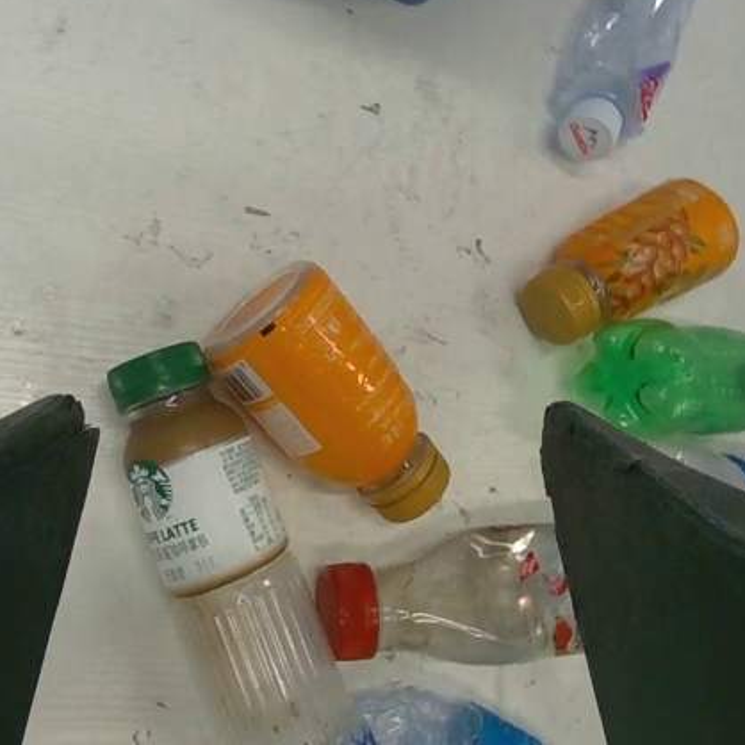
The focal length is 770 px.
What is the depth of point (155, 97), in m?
0.370
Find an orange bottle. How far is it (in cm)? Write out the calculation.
Pixel: (296, 357)
Edge pixels: (282, 446), (391, 360)
Apparent size = sqrt((391 - 282)^2 + (446 - 360)^2) = 139 px
Physical size: about 5.8 cm
Distance from the camera = focal length * physical size / apparent size = 770 * 5.8 / 139 = 32.1 cm
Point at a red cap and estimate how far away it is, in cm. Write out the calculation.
Pixel: (344, 580)
Edge pixels: (347, 564), (347, 660)
Apparent size = 660 - 564 = 96 px
Physical size: about 3.8 cm
Distance from the camera = focal length * physical size / apparent size = 770 * 3.8 / 96 = 30.5 cm
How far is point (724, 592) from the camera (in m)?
0.078
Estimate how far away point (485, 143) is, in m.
0.438
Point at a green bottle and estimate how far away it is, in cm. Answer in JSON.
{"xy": [674, 380], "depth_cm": 36.7}
